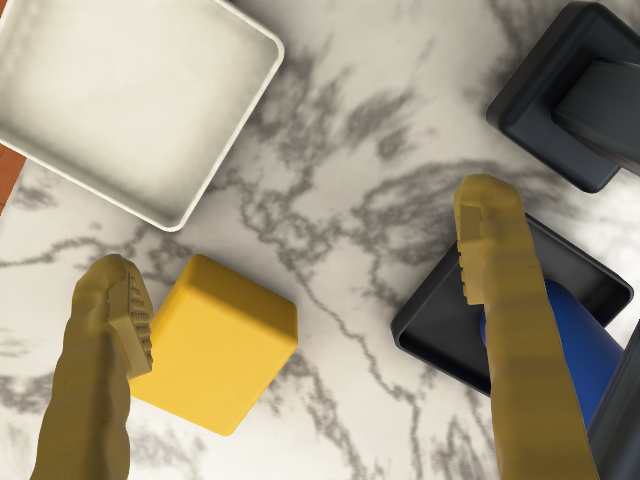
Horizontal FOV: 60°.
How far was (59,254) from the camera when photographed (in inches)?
14.01

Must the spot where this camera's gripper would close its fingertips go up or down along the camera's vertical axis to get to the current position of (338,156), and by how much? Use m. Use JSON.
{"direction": "up", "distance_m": 0.054}

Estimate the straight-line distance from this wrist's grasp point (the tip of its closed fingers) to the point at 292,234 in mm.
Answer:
186

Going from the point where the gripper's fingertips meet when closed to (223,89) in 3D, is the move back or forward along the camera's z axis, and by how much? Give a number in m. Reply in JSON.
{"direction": "forward", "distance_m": 0.143}

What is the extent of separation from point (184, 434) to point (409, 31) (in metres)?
0.327

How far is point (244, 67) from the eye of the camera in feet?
1.022

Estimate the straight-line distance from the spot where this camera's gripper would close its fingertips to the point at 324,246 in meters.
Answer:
0.190

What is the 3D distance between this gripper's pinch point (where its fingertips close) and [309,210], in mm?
180

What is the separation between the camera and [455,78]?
1.060 feet

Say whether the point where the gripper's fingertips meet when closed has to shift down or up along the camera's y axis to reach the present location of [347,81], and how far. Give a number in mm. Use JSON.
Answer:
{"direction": "up", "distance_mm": 95}

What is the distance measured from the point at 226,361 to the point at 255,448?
131mm

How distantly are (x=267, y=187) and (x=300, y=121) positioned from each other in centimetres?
4.6

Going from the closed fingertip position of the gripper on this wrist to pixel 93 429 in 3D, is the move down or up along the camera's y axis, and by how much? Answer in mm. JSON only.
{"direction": "down", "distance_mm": 31}

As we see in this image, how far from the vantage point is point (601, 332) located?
316mm

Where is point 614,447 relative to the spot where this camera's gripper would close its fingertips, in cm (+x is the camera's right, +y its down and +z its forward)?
(10.1, 6.4, 0.5)

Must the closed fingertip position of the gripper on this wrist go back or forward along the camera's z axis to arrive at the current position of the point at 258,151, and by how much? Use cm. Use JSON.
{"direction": "forward", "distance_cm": 16.1}

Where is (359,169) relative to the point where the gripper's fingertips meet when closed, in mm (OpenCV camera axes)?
(31, -47, 169)

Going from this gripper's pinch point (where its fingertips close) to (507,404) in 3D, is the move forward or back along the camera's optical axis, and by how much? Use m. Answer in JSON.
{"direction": "back", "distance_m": 0.092}

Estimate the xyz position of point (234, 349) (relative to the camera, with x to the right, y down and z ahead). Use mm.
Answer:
(-52, 66, 333)

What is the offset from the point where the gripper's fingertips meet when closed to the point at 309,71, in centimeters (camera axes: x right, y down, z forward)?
(0.1, -10.0, 14.4)
